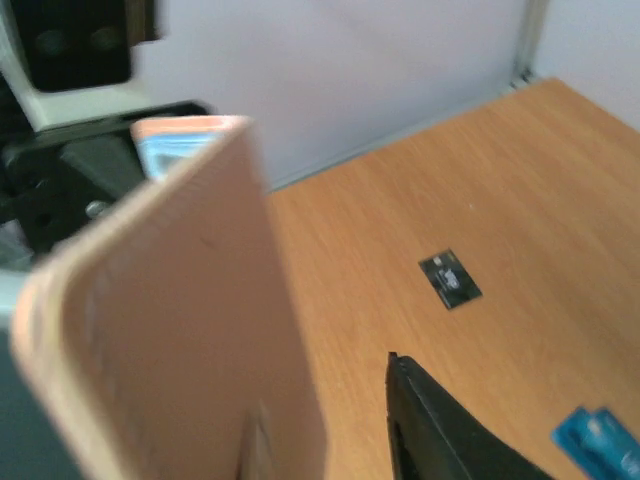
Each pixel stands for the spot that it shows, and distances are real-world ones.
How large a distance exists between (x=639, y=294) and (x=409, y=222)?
0.305 m

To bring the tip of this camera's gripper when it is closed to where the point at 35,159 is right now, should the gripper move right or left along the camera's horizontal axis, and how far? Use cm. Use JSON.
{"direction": "left", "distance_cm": 11.2}

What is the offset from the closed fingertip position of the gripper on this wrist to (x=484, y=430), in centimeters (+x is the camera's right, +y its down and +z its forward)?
(2.5, -0.4, -3.5)

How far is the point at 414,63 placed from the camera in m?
0.704

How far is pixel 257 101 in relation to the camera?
0.650m

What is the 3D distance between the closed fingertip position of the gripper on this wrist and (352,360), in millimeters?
437

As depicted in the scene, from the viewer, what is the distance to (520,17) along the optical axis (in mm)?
713

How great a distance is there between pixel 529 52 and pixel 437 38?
219mm

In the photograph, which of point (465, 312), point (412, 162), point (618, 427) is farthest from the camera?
point (412, 162)

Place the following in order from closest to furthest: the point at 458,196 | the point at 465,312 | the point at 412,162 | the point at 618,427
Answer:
the point at 618,427 < the point at 465,312 < the point at 458,196 < the point at 412,162

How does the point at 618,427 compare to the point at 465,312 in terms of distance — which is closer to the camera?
the point at 618,427

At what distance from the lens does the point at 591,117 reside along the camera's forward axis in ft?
2.192

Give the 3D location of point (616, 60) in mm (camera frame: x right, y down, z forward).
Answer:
(476, -281, 619)

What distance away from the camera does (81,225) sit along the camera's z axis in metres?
0.177

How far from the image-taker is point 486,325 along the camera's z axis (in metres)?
0.501

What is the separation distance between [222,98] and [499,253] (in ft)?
1.581

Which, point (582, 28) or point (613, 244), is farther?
point (582, 28)

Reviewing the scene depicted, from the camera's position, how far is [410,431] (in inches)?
2.80

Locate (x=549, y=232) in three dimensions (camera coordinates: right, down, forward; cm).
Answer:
(33.3, -0.7, 55.9)

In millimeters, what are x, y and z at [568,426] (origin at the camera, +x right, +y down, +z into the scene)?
(272, 205, 421)

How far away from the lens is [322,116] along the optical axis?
71.6 centimetres

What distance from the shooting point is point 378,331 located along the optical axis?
1.727 ft

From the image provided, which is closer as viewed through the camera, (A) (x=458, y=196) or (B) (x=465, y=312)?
(B) (x=465, y=312)

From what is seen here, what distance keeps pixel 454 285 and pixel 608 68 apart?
45.8 centimetres

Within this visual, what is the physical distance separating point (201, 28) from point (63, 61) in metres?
0.462

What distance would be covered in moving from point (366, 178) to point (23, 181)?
0.581 m

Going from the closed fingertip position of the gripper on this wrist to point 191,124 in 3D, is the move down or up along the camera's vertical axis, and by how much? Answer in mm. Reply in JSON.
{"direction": "up", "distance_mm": 71}
